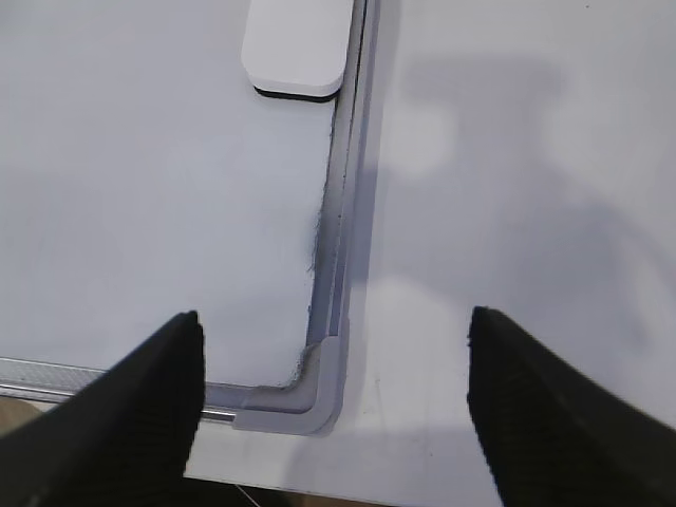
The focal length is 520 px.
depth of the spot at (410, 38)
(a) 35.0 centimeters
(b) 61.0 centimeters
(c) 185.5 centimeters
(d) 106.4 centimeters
a
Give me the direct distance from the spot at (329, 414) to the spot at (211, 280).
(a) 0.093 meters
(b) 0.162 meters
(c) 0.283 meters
a
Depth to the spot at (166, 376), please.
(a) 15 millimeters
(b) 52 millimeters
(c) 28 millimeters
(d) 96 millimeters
d
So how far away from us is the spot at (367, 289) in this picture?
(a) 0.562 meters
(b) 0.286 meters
b
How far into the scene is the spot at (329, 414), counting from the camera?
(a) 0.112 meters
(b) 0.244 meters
b
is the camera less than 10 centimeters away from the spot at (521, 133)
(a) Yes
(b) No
b
